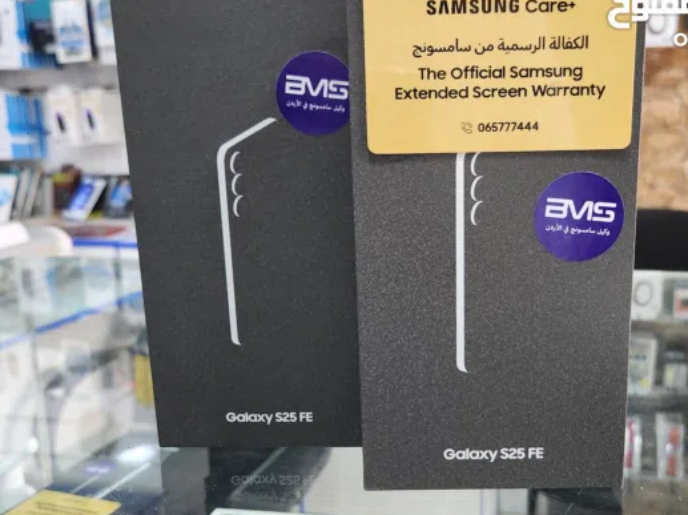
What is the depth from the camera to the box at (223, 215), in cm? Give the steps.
Opposite edges: (228, 0), (246, 446)
Actual span parallel to the image plane: about 18.1 cm
Span in pixels = sqrt((246 - 228)^2 + (446 - 0)^2) = 446 px
Focal length: about 570 px
Distance = focal length * actual span / span in pixels = 570 * 18.1 / 446 = 23.1 cm
